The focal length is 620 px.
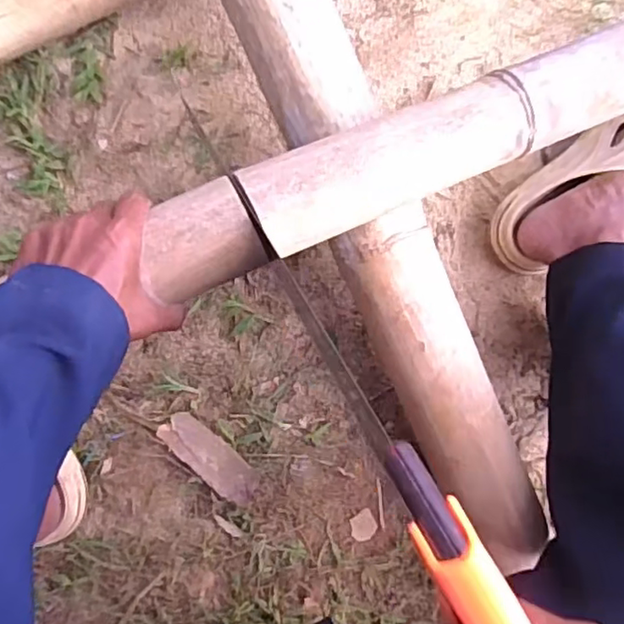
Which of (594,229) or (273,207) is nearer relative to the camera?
(273,207)

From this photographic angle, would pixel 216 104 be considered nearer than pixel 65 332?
No

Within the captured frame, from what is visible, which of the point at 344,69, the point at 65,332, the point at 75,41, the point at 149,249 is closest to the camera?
the point at 65,332

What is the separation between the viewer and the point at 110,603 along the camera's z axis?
0.64 meters

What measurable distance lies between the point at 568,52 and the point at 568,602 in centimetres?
42.6

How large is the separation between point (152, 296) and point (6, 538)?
0.610 ft

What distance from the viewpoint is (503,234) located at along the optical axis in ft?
2.13

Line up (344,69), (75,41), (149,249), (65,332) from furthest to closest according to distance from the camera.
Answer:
(75,41)
(344,69)
(149,249)
(65,332)

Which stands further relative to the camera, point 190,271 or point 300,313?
point 300,313

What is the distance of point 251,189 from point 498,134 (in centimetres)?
20.0

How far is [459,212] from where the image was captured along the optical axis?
0.68 m

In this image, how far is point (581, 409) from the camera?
52.0 centimetres

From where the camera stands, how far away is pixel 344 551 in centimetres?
65.8

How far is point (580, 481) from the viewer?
0.49 m

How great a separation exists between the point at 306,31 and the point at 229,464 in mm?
417

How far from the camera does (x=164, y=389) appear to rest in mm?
653

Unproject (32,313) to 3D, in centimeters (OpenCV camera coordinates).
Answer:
(-16.8, 0.1, 38.2)

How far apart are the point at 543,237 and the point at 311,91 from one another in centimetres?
27.0

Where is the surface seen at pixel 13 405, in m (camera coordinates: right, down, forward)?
(-0.162, 0.051, 0.344)

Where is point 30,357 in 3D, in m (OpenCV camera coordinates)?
(-0.160, 0.026, 0.360)

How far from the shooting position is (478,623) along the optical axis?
0.29 m

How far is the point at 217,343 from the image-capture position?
65.9 centimetres

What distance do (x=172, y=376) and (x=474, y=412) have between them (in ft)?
1.02
